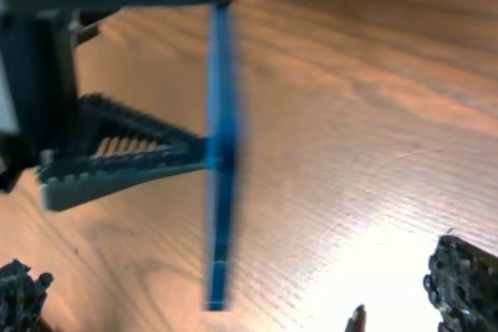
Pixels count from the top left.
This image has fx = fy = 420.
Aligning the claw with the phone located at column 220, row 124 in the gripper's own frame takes 1 mm right and 31 mm up.
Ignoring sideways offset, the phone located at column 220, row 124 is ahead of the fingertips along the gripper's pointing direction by 22 mm.
